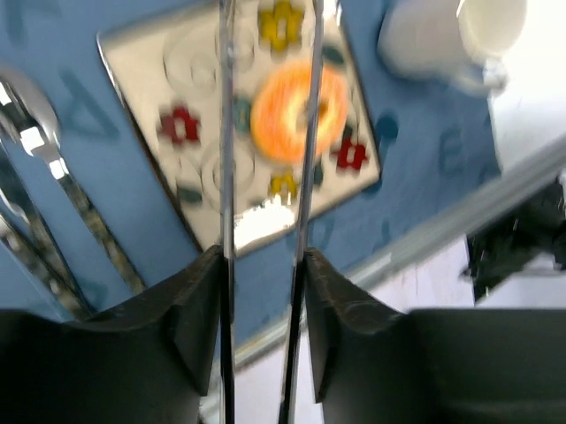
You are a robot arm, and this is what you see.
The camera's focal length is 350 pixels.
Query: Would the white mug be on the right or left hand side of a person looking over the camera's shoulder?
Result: right
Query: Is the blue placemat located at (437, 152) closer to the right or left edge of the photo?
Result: right
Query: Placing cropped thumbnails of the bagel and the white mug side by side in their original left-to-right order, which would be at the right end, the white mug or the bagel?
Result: the white mug
